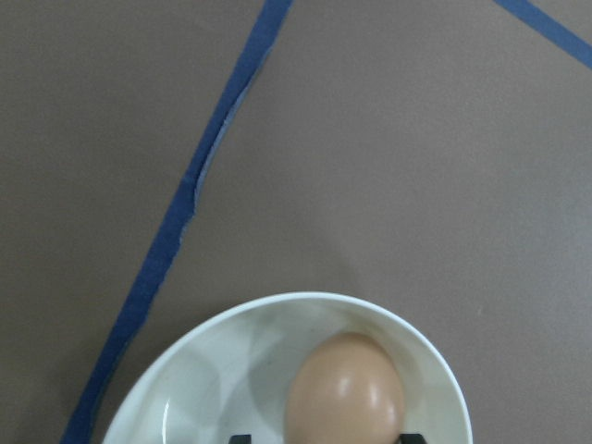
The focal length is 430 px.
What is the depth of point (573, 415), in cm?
21.7
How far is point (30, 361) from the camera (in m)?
0.16
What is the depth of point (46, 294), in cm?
15.9
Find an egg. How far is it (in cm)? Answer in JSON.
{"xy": [344, 400], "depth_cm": 15.3}
